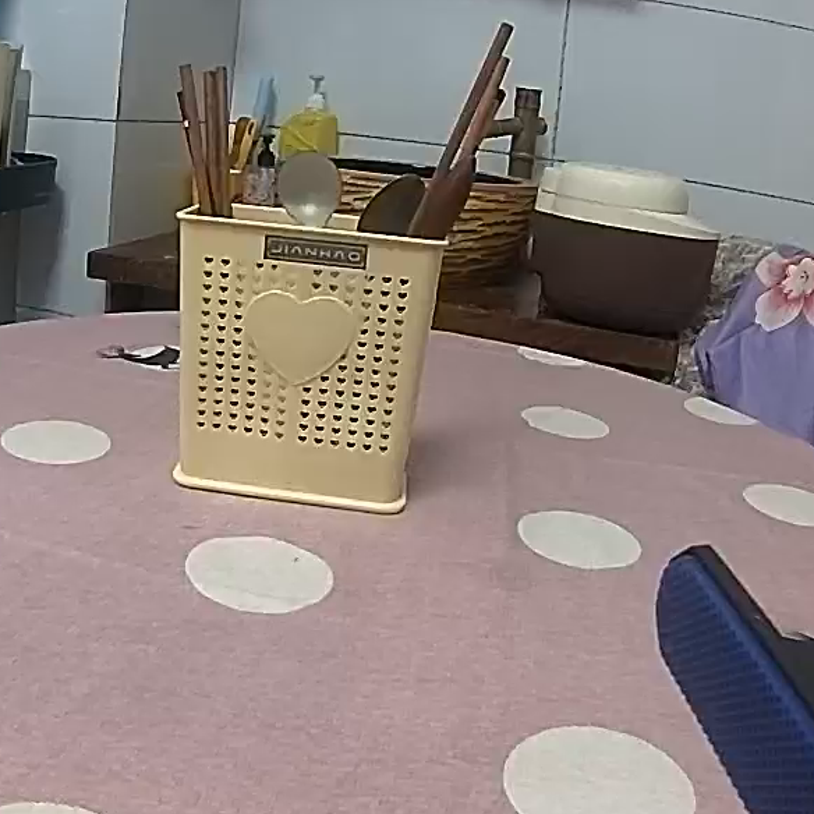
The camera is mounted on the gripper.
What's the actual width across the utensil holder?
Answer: 132 millimetres
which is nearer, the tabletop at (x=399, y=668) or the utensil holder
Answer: the tabletop
